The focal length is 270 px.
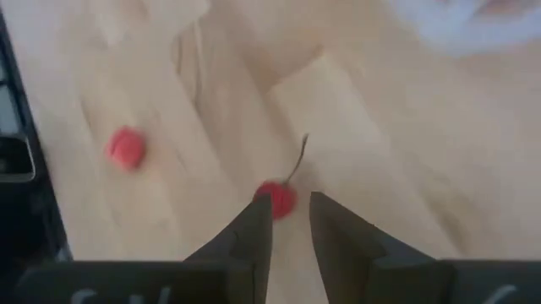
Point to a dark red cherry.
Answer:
(277, 200)

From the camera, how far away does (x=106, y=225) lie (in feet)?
0.683

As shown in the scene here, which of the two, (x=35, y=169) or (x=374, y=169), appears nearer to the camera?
(x=374, y=169)

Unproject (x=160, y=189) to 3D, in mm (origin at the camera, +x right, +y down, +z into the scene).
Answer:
(-77, 25, 195)

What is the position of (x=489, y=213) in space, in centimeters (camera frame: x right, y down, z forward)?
(10.4, 2.8, 12.7)

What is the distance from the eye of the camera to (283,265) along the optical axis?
159 millimetres

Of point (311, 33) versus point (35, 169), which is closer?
point (311, 33)

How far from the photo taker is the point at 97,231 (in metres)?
0.210

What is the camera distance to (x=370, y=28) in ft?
0.508

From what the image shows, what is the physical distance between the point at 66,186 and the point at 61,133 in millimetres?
47

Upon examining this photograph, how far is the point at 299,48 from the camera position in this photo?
17.0 cm

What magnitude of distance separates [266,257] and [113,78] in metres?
0.210

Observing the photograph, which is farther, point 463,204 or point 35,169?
point 35,169

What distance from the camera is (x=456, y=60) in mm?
138

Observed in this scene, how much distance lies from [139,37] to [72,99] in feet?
0.277

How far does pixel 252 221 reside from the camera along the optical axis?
0.077 meters

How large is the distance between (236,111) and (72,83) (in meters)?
0.168

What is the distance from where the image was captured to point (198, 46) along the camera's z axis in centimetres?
19.7
